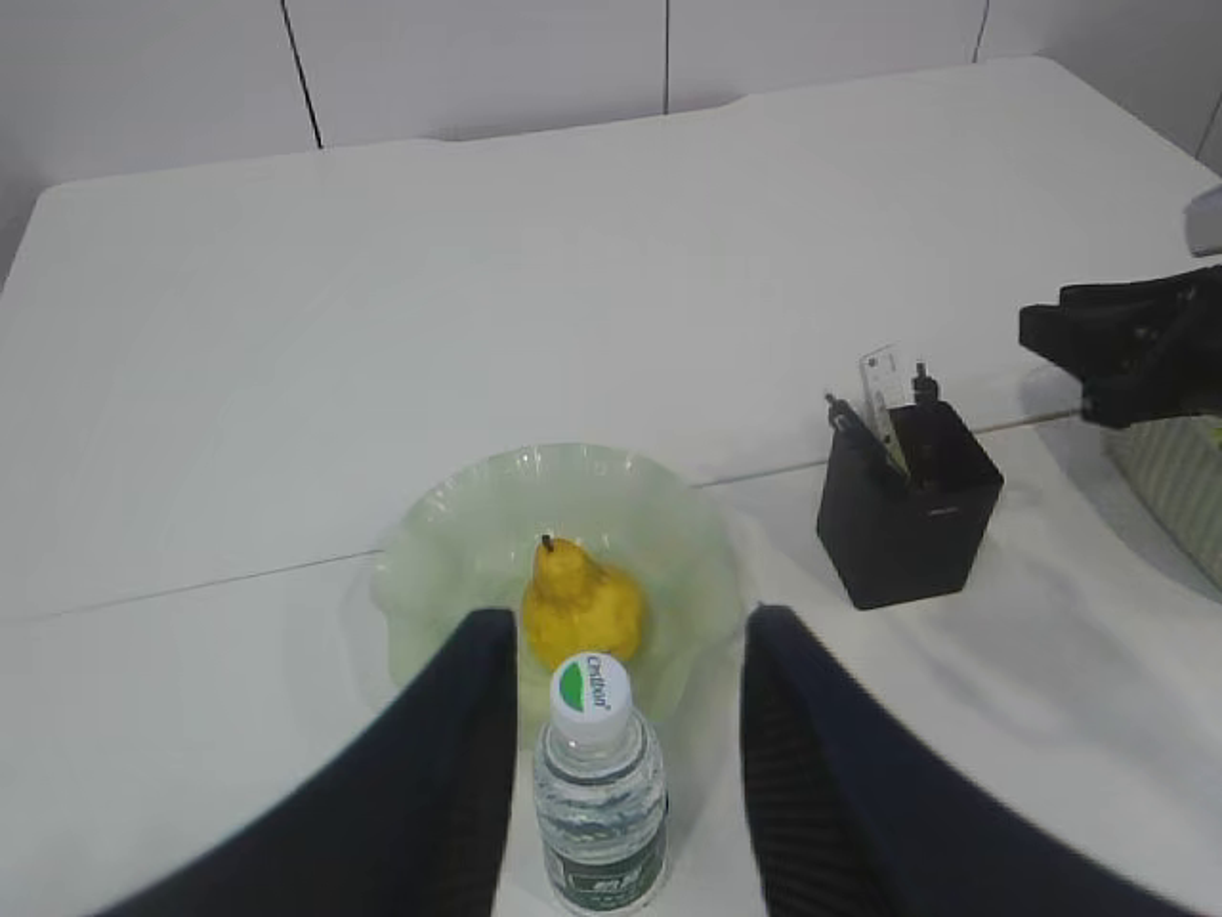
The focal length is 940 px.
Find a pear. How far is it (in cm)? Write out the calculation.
Location: (583, 608)
Edges: (524, 596), (642, 626)
Apparent size = sqrt((642 - 524)^2 + (626 - 596)^2) = 122 px
Physical size: about 7.0 cm
Distance = focal length * physical size / apparent size = 940 * 7.0 / 122 = 53.9 cm
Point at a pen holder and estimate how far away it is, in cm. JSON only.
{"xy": [911, 512], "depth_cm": 53.1}
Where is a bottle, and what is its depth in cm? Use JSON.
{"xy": [602, 805], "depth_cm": 38.2}
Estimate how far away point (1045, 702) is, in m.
0.545
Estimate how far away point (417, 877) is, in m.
0.066
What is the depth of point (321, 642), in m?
0.587
